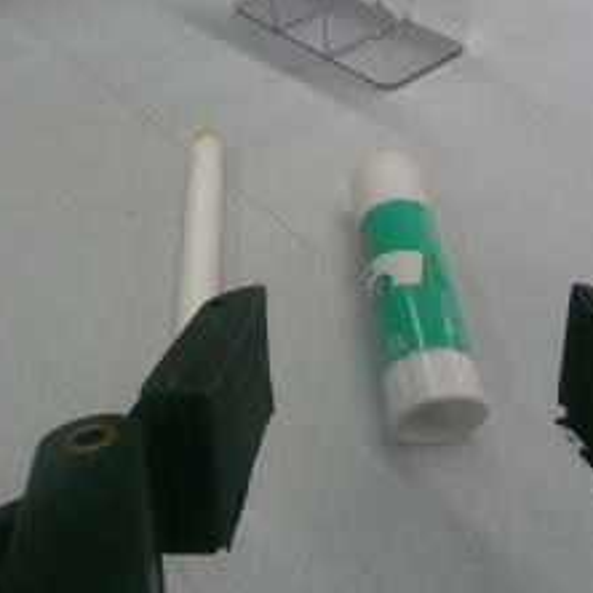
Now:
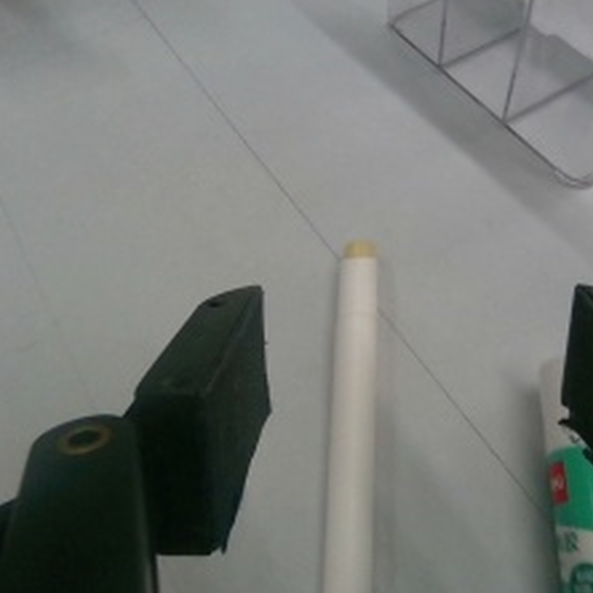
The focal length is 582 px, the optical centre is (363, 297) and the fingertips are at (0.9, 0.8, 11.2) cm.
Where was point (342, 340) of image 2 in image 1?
[190, 191]
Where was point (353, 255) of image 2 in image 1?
[200, 137]
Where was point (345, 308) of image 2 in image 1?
[193, 171]
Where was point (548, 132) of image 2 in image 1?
[363, 60]
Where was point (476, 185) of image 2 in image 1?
[308, 99]
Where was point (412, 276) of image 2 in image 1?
[255, 157]
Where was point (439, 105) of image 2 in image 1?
[277, 55]
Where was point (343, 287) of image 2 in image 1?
[192, 159]
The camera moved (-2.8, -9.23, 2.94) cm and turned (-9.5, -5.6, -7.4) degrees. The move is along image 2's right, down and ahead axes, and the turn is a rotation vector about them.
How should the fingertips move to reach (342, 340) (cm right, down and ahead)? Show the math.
In image 1: (190, 191)
Lens distortion: small
With the camera's turn undone = (190, 191) rotated by (9.5, 5.6, 7.4) degrees = (265, 72)
Disparity in y = 72 - 340 = -268 px
Pixels from centre = 72 - 297 = -225 px
Depth = (focal length * move down - pixels from centre * move ahead) / disparity = (582 * (-9.23) - (-225) * 2.94) / (-268) = (-5371.86 - (-661.5)) / (-268) = -4710.36 / (-268) = 17.6 cm
Right of the camera = (x - centre x) * depth / focal length = (342 - 363) * 17.6 / 582 = -0.6 cm
Down from the camera = (y - centre y) * depth / focal length = (340 - 297) * 17.6 / 582 = 1.3 cm
From the fingertips = (right, down, depth) - fingertips = (-0.6, 1.3, 17.6) - (0.9, 0.8, 11.2) = (-1.5, 0.5, 6.4) cm
Is that point where the fingertips would close? no
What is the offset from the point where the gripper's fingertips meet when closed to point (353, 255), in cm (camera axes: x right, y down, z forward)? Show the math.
In image 1: (200, 137)
Lens distortion: small
With the camera's turn undone = (200, 137) rotated by (9.5, 5.6, 7.4) degrees = (280, 15)
Disparity in y = 15 - 255 = -240 px
Pixels from centre = 15 - 297 = -282 px
Depth = (focal length * move down - pixels from centre * move ahead) / disparity = (582 * (-9.23) - (-282) * 2.94) / (-240) = (-5371.86 - (-829.08)) / (-240) = -4542.78 / (-240) = 18.9 cm
Right of the camera = (x - centre x) * depth / focal length = (353 - 363) * 18.9 / 582 = -0.3 cm
Down from the camera = (y - centre y) * depth / focal length = (255 - 297) * 18.9 / 582 = -1.4 cm
From the fingertips = (right, down, depth) - fingertips = (-0.3, -1.4, 18.9) - (0.9, 0.8, 11.2) = (-1.2, -2.2, 7.7) cm
Is that point where the fingertips would close? no
